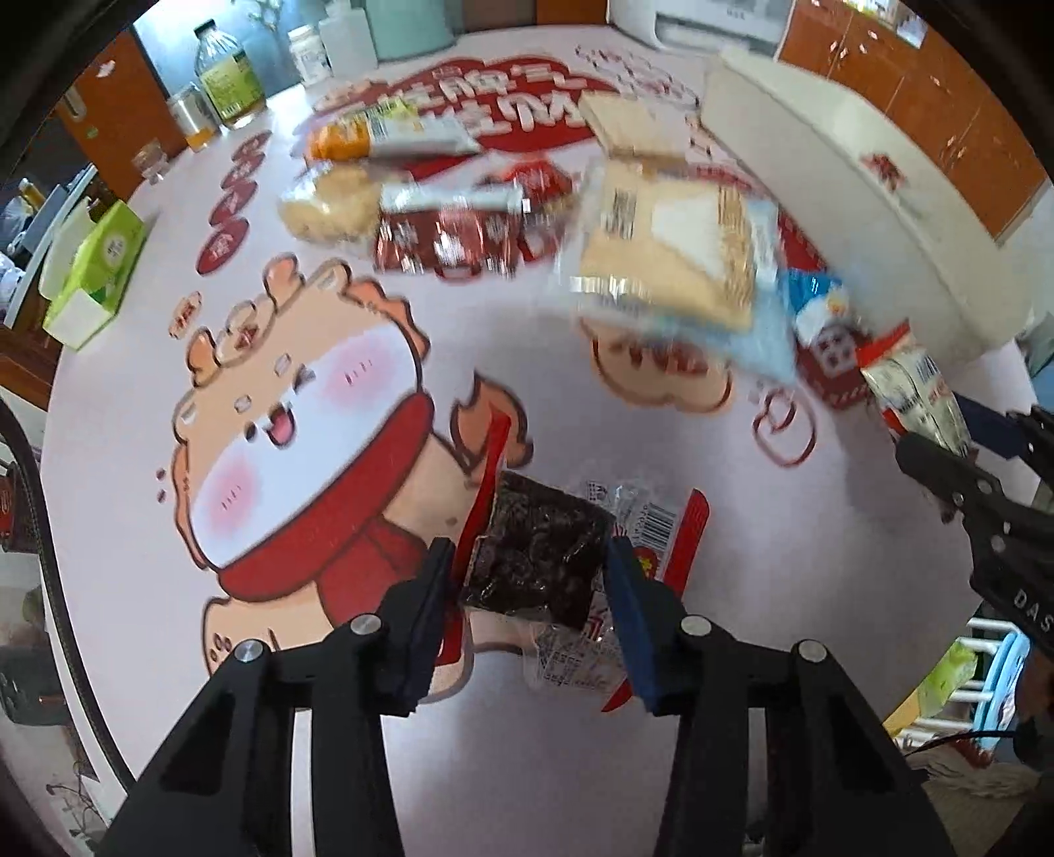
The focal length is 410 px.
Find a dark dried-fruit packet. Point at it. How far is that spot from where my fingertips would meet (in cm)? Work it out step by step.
Where the fingertips would meet: at (523, 552), depth ≈ 13.1 cm
Dark dried-fruit packet: at (535, 563), depth ≈ 10.9 cm
Ahead = object depth − fingertip depth = 10.9 − 13.1 = -2.2 cm
Right of the fingertips ≈ 0.3 cm
Down from the fingertips ≈ -0.2 cm
Distance = √(ahead² + right² + down²) = √((-2.2)² + 0.3² + (-0.2)²) = 2.2 cm
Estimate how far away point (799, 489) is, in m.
0.160
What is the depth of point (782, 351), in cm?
15.7
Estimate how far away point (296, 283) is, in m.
0.201
